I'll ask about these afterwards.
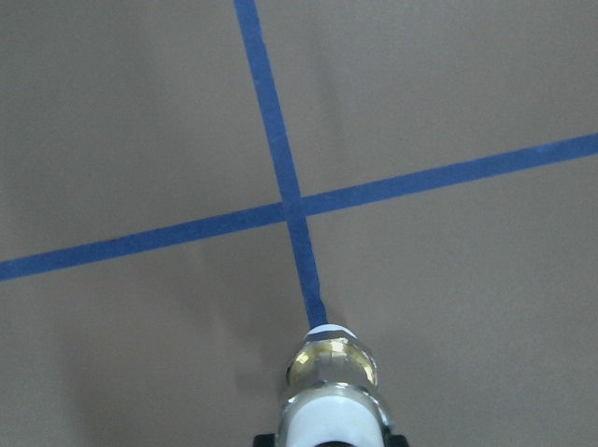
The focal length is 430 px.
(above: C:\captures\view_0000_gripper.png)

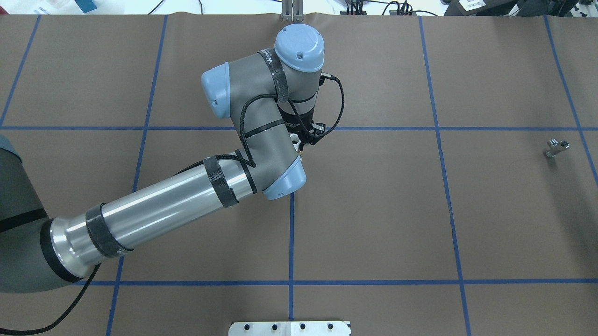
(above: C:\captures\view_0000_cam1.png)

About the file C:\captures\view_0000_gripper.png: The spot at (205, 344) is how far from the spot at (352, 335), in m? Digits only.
0.08
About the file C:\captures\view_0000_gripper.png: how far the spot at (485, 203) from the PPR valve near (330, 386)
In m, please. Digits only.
0.12
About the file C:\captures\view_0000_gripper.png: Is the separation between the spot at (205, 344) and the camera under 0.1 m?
no
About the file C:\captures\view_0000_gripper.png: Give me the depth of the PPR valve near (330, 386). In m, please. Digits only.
0.16
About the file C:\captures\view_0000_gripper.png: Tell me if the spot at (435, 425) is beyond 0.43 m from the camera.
no
